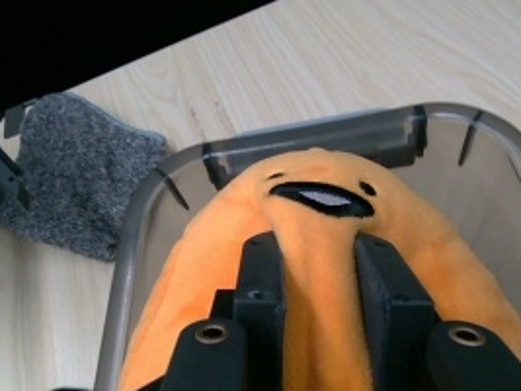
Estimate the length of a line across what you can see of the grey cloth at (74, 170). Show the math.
Physical size: about 12.4 cm
Opposite edges: (39, 240), (103, 113)
Size in the image = sqrt((103 - 39)^2 + (240 - 113)^2) = 142 px
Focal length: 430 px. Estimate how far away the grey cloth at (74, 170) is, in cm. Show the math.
Distance from the camera = focal length * physical size / size in the image = 430 * 12.4 / 142 = 37.5 cm
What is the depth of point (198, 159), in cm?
19.0
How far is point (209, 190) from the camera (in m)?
0.202
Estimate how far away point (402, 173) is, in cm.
20.0
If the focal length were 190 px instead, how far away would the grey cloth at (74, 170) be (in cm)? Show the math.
Distance from the camera = focal length * physical size / size in the image = 190 * 12.4 / 142 = 16.6 cm
